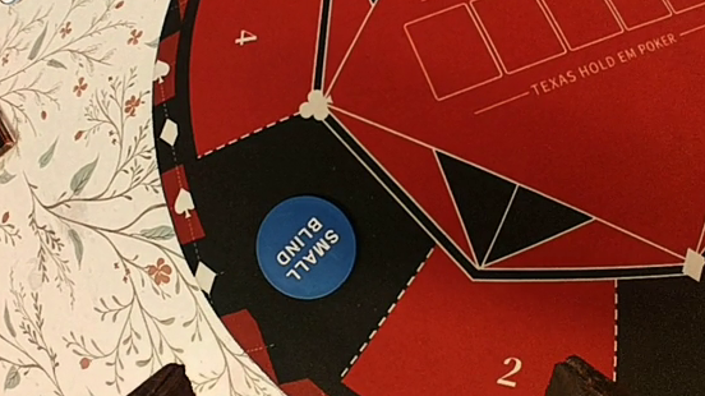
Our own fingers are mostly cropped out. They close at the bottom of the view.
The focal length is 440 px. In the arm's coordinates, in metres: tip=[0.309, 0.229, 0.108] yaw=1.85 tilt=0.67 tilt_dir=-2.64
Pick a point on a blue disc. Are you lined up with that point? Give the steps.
Blue disc: at (305, 247)
Where the gripper would land if it went straight down: (407, 327)
Offset right in the image ≈ -0.046 m
Offset up in the image ≈ 0.038 m
Image right, in the arm's axes = (cos(yaw), sin(yaw)) = (cos(1.85), sin(1.85)) = (-0.276, 0.961)
Image up, in the arm's axes = (-sin(yaw), cos(yaw)) = (-0.961, -0.276)
Move = offset right × image right + offset up × image up = -0.046 × (-0.276, 0.961) + 0.038 × (-0.961, -0.276) = (-0.024, -0.055) m
New position = tip + move = (0.309, 0.229) + (-0.024, -0.055) = (0.285, 0.174) m
Length of the move = √((-0.024)² + (-0.055)²) = 0.060 m
Lined up (within 0.02 m)? 0.060 ≥ 0.02, so no
